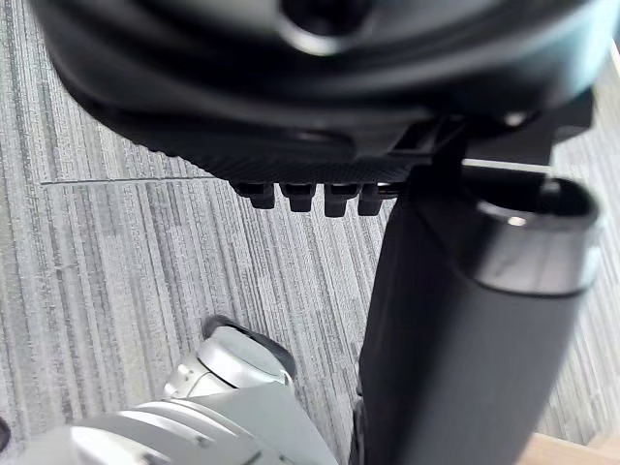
is the point at (390, 363) nearer to camera compared to the point at (34, 174)
True or false?
true

How far back from the lens is the point at (368, 330), in cm?
6.7 cm

How far does the point at (443, 46) lie from the point of view of this shot, in cm?
3.6 cm

In this photo, does the point at (141, 379) lie less than 26 cm from the point the shot was taken from? True or false?
false

how far away is the point at (368, 330) from the point at (390, 363)
Measure in cm.
1.4 cm

Say the depth of the point at (119, 387). Measure in cm.
47.2 cm

Can you tell how far the point at (86, 356) is from the camera, in cm?
46.0 cm

